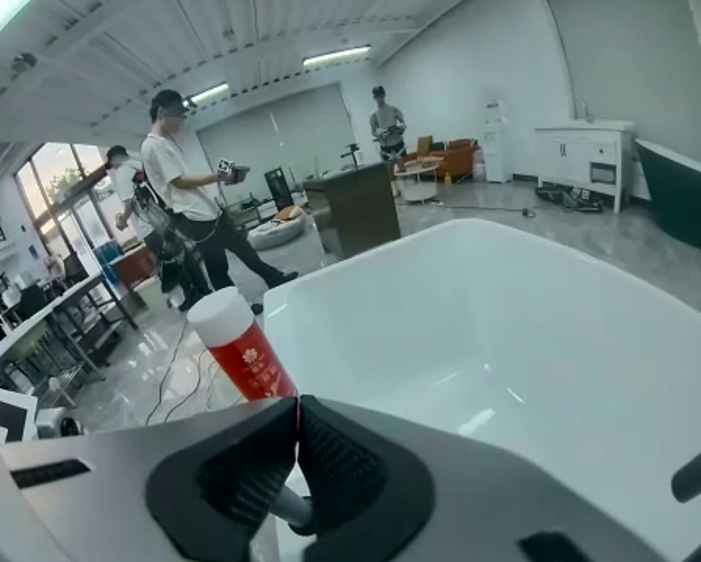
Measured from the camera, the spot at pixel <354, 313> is 0.71 meters away.
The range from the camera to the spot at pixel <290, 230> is 3.09 meters.
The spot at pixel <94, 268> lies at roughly 3.93 meters from the camera.
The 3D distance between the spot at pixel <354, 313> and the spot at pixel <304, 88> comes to 5.67 meters.
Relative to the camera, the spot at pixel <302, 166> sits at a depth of 5.10 meters.
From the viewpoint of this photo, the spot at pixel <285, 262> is 2.52 meters away.
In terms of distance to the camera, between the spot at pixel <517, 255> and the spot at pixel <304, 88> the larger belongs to the spot at pixel <304, 88>.
